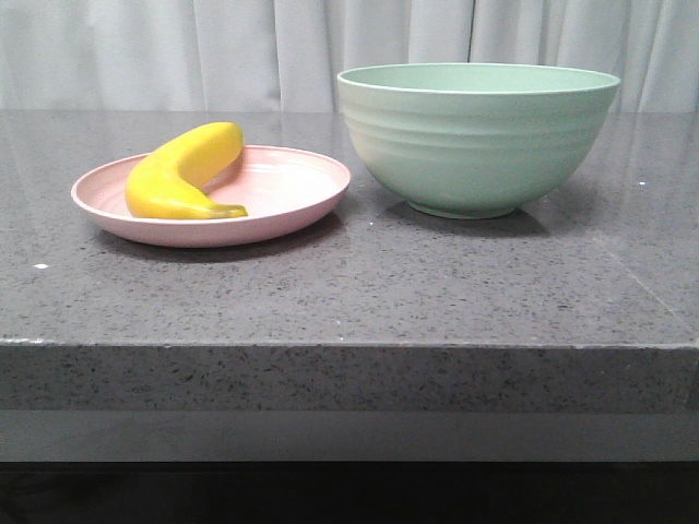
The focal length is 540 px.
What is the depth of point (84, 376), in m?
0.26
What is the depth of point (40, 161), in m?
0.87
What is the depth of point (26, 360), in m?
0.26
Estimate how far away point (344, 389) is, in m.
0.26
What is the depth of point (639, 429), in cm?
29.6
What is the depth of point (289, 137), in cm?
84.9
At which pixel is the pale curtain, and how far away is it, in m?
(57, 56), 0.805 m
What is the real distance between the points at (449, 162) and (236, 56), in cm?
57.8
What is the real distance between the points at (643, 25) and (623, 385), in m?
0.77
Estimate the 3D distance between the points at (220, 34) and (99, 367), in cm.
66.1
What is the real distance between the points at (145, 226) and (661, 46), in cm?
80.4
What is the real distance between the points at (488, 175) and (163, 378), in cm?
22.2
